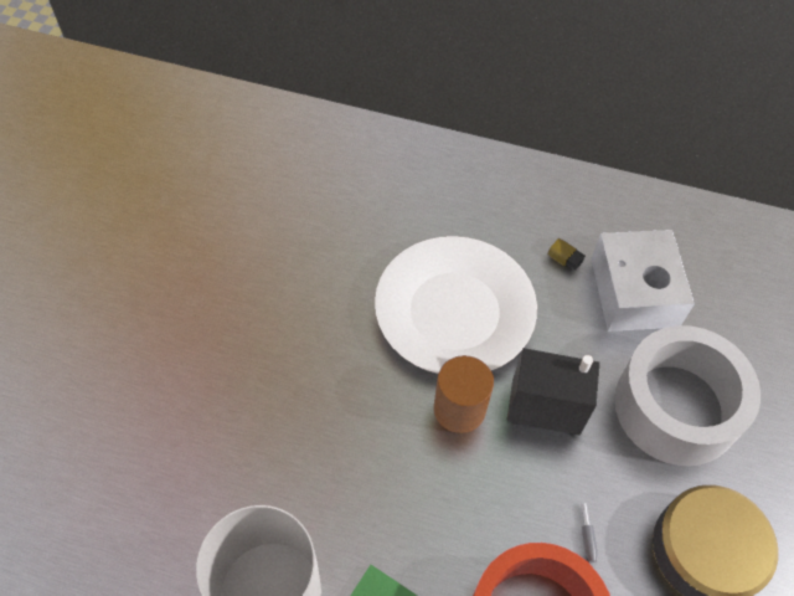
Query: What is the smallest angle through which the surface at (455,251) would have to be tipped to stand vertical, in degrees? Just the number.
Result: 70
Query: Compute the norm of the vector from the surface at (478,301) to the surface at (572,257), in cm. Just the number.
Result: 9.8
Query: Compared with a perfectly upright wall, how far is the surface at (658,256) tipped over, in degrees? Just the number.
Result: 90
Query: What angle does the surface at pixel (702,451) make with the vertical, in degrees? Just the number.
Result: 0
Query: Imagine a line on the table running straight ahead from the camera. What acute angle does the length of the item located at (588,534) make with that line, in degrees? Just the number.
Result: 4
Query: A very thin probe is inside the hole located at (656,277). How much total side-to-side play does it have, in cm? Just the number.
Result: 2.4
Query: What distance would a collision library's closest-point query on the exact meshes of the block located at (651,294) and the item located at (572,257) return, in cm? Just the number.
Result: 0.8
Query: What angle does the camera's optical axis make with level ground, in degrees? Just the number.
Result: 59
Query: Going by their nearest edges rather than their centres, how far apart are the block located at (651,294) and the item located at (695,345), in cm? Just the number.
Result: 2.4
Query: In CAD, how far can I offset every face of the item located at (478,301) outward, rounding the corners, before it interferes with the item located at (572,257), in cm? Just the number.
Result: 3.7
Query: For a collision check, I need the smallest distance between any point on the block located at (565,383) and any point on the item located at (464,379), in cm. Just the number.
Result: 1.8
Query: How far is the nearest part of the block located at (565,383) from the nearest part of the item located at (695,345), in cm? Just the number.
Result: 2.6
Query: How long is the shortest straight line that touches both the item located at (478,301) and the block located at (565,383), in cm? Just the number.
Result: 1.0
